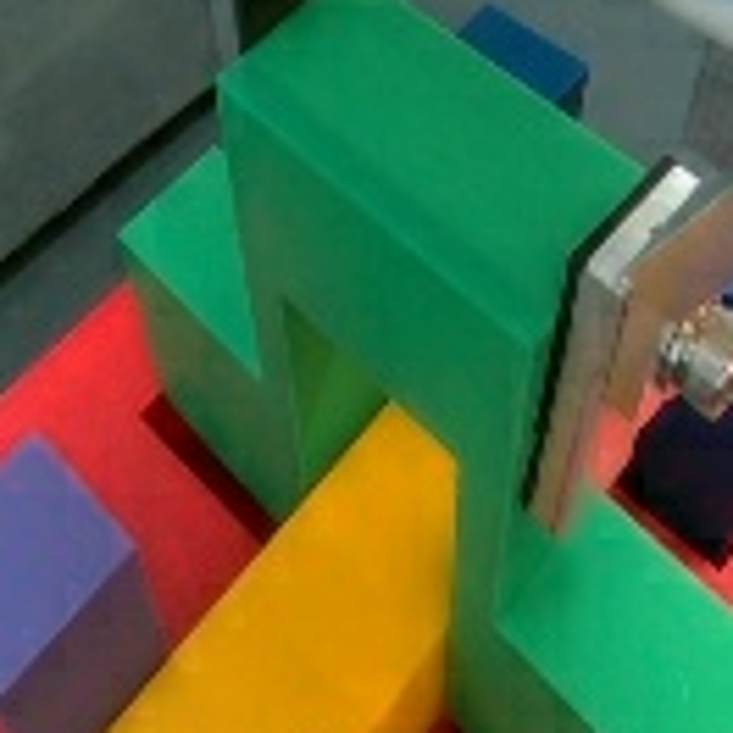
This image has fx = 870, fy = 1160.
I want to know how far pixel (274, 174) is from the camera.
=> 5.3 in
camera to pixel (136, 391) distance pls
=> 9.2 in
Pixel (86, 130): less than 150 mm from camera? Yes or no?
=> No
